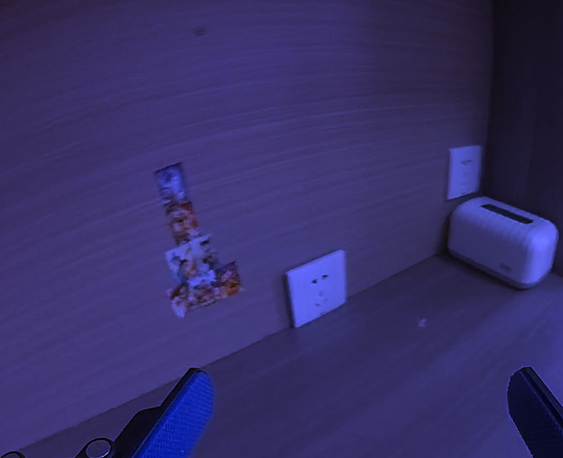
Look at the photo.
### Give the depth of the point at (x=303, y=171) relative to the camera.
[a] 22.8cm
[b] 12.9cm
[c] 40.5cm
c

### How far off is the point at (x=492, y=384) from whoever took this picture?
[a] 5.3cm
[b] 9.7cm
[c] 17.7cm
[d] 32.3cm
d

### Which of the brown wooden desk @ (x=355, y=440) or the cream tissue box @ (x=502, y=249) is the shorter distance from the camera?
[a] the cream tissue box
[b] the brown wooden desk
b

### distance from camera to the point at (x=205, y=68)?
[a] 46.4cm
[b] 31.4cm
b

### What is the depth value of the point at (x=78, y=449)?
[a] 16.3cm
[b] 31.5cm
b

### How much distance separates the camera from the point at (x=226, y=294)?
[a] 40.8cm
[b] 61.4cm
a

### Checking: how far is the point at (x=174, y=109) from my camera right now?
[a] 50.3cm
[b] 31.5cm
b

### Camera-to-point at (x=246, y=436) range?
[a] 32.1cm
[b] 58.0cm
a

